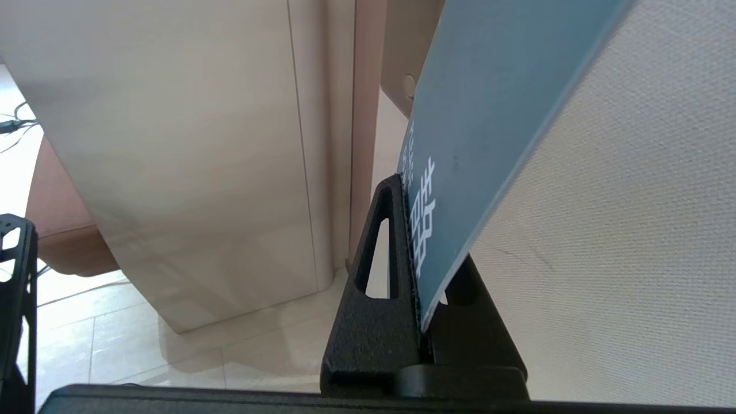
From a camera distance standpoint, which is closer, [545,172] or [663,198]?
[663,198]

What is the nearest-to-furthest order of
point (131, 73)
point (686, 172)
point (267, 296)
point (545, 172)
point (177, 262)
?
point (686, 172)
point (545, 172)
point (131, 73)
point (177, 262)
point (267, 296)

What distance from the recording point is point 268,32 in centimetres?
53.9

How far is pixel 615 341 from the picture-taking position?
6.14 inches

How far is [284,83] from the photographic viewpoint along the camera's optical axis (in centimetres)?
60.4

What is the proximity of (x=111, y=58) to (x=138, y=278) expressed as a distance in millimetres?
477

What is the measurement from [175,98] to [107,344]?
2.556 ft

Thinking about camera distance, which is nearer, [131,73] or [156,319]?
[131,73]

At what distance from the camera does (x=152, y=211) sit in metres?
0.67

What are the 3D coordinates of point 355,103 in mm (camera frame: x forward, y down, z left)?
(668, -189, 24)

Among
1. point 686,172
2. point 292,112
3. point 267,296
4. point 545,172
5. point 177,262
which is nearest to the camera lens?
point 686,172

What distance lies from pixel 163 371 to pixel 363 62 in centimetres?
89.6

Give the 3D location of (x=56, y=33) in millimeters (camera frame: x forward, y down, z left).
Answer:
(446, -213, 376)

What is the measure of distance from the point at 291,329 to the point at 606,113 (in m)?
1.00

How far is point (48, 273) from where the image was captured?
1.09m

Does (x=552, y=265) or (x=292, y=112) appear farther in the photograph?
(x=292, y=112)

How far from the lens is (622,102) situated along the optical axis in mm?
125

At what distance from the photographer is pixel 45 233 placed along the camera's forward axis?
66.3cm

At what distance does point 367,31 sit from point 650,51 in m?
0.48

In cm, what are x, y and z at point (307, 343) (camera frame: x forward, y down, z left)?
(99.0, 35.8, 16.4)

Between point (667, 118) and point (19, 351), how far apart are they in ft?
1.88

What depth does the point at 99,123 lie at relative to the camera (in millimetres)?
534

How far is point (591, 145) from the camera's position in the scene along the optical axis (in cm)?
14.1
